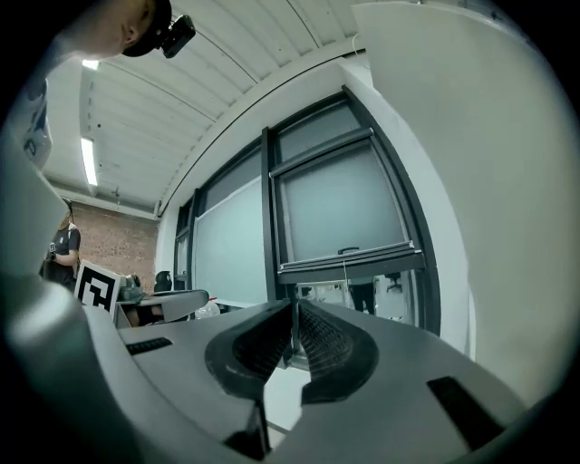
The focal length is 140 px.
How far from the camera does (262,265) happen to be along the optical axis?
1.064 metres

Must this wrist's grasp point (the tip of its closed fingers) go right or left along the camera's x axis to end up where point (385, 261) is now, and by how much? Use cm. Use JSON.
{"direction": "right", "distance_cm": 46.8}

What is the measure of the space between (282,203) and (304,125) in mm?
919

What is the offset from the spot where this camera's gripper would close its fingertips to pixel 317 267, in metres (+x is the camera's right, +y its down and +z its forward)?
(0.153, 0.153, 0.666)

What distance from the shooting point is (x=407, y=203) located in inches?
22.00

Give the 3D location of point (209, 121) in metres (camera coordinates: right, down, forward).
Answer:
(-1.070, -1.433, 1.317)

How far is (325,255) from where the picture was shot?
32.97 inches

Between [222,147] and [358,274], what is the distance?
2000 mm

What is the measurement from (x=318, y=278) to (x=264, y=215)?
595 millimetres

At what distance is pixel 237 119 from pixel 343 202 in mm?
1478

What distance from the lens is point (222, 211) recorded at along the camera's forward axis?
1.568 meters

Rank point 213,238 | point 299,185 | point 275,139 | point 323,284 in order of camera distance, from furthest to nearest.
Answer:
1. point 213,238
2. point 275,139
3. point 299,185
4. point 323,284

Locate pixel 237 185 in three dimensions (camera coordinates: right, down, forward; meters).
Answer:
(-0.671, -0.580, 1.563)

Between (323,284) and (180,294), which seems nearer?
(180,294)

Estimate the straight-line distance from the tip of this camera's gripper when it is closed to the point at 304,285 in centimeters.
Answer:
86.4

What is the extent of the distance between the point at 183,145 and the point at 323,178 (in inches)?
85.04

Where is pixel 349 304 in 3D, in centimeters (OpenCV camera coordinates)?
(35.5, 44.9, 76.1)

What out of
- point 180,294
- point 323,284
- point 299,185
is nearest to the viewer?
point 180,294

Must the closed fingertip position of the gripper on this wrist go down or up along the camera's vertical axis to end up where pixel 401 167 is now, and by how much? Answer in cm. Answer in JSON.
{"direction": "up", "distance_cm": 40.1}

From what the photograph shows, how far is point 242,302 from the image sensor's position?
1.116m

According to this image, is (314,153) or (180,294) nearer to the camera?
(180,294)

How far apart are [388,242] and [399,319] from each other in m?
0.507

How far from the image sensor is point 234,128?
127.7 cm

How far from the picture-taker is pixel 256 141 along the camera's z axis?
1452 mm

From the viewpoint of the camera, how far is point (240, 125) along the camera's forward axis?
1.256 m

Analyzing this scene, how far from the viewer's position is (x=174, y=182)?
6.730 ft

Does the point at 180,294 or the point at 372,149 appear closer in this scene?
the point at 180,294
